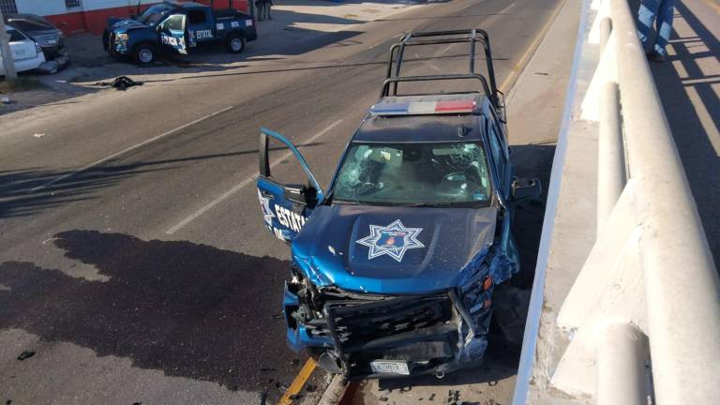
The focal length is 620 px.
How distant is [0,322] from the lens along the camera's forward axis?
20.9 feet

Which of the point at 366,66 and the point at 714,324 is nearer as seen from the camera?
the point at 714,324

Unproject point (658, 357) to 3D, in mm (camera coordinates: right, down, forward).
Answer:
(722, 375, 1506)

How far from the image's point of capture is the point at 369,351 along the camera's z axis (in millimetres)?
4766

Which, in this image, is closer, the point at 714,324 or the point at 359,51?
the point at 714,324

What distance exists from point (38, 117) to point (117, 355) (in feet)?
36.5

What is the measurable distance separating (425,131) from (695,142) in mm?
3842

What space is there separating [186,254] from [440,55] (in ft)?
49.3

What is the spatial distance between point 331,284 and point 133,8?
93.3 feet

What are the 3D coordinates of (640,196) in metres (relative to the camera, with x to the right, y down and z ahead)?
(1.00, -0.02, 2.22)

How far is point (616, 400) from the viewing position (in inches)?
71.1

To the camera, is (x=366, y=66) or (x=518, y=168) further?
(x=366, y=66)

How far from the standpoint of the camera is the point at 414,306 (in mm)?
4633

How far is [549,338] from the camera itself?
3.08 m

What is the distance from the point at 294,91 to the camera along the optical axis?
1667 centimetres

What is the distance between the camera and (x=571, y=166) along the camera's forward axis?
548cm

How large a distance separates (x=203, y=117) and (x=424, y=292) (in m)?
10.9

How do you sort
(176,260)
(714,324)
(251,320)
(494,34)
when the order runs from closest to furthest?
(714,324) < (251,320) < (176,260) < (494,34)

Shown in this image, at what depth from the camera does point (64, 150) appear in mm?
12188

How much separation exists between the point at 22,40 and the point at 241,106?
26.9 ft

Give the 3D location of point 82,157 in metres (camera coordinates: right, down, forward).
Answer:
(-5.24, -0.86, 11.73)

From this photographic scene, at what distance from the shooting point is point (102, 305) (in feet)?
21.8

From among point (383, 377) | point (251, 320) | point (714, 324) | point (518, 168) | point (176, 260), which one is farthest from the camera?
point (518, 168)
